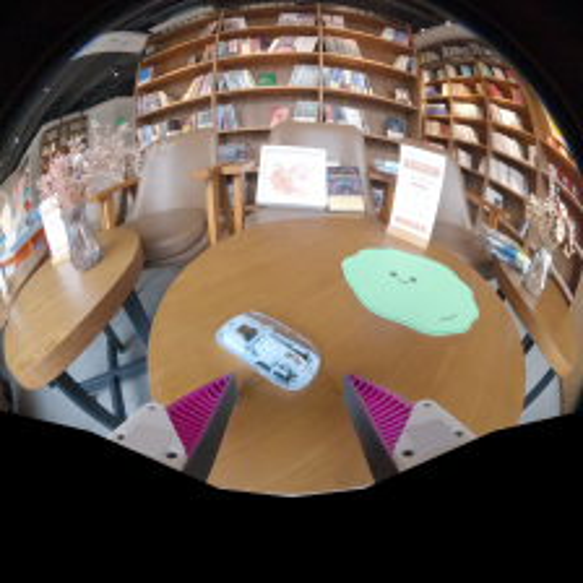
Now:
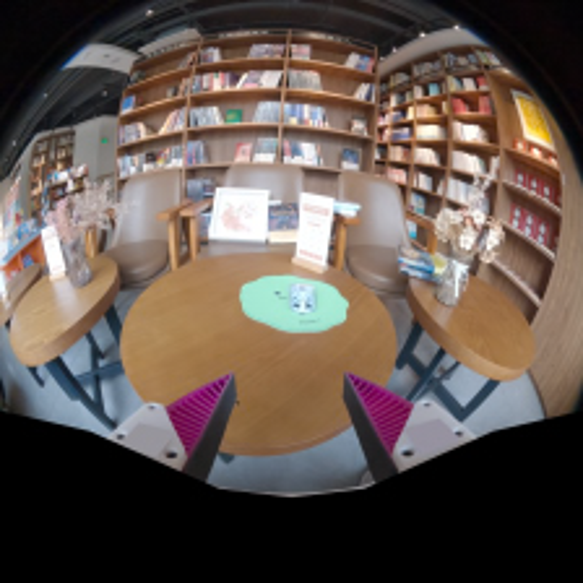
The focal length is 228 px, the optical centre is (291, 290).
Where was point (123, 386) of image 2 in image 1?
[149, 386]
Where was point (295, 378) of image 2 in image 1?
[462, 408]
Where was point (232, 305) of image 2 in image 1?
[342, 292]
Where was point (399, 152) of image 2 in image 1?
[436, 126]
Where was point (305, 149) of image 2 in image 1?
[349, 115]
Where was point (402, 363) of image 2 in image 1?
hidden
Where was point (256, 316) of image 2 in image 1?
[382, 310]
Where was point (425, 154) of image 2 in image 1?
[464, 131]
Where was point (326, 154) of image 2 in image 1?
[370, 122]
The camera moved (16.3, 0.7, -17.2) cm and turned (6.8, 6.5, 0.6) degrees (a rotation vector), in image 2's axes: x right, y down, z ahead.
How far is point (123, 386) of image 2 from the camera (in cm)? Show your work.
Match in image 1: (149, 386)
Lens distortion: too large to triangulate
Depth ≈ 74.0 cm
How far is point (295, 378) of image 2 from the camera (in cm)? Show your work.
Match in image 1: (462, 408)
Lens distortion: too large to triangulate
Depth ≈ 34.3 cm
